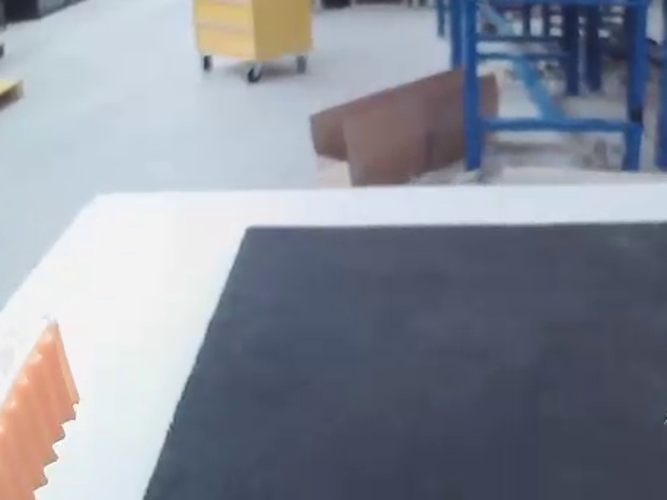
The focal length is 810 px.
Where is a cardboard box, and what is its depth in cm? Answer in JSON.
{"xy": [399, 133], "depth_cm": 298.1}
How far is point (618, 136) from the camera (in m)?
3.356
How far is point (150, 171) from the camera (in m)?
3.372
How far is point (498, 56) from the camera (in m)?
4.152
